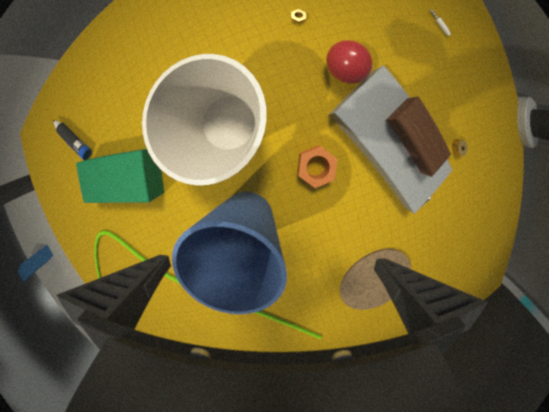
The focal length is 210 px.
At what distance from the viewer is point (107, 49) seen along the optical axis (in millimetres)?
138

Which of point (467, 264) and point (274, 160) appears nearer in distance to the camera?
point (274, 160)

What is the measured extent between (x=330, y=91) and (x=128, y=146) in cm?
21.8

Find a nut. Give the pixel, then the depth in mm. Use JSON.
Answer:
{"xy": [325, 174], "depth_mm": 180}

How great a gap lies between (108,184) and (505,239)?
63.4cm

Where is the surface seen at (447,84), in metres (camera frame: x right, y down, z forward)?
(0.198, -0.139, 0.148)

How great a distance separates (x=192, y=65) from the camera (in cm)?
9.7

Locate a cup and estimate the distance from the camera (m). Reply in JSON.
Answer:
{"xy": [232, 257], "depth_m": 0.182}

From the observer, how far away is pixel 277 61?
0.510 ft

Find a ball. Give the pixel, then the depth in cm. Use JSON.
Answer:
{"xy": [349, 62], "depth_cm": 12.2}

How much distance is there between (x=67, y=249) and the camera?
0.797ft

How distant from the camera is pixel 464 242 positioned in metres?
0.22

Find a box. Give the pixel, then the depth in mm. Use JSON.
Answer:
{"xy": [382, 139], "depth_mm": 156}

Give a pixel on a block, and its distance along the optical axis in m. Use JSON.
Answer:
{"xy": [419, 135], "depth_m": 0.133}

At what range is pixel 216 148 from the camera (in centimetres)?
17.7

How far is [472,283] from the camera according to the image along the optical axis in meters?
0.25

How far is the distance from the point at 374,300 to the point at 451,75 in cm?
31.1

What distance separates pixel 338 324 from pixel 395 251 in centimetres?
14.4

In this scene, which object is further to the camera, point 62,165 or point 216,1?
point 62,165

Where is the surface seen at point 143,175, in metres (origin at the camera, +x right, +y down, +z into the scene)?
(-0.120, -0.028, 0.162)

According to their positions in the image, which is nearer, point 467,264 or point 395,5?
point 395,5

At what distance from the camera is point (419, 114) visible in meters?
0.13

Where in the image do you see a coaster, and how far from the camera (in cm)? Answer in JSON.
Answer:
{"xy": [366, 282], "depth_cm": 23.3}
